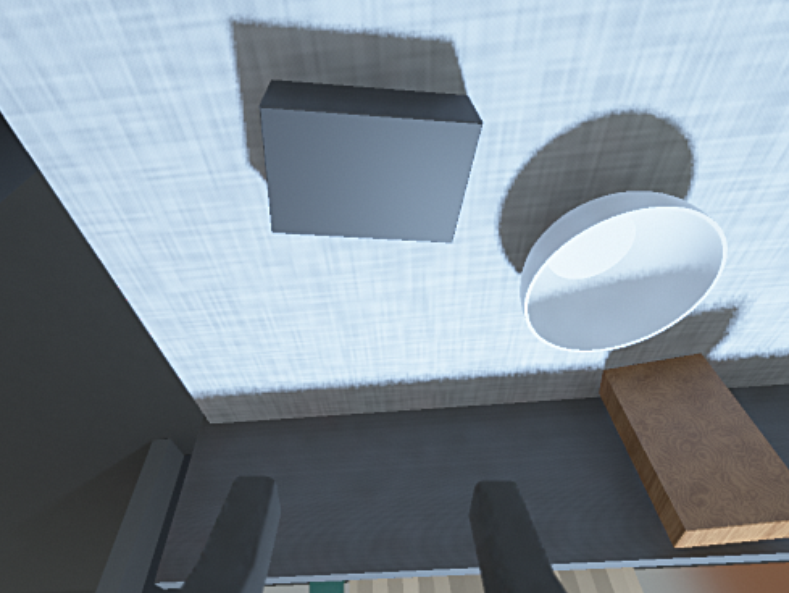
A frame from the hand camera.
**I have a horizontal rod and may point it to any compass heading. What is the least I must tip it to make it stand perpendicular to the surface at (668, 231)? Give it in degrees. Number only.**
41

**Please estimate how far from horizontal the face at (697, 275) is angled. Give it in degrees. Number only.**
82

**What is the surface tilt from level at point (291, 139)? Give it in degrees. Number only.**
0

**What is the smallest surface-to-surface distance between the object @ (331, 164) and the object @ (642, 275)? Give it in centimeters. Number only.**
6

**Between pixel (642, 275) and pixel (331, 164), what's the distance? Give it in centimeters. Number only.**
26

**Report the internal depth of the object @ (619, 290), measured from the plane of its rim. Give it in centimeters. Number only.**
5

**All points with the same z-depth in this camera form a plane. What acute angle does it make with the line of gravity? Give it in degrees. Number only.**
49

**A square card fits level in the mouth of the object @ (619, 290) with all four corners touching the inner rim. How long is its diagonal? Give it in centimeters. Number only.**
12

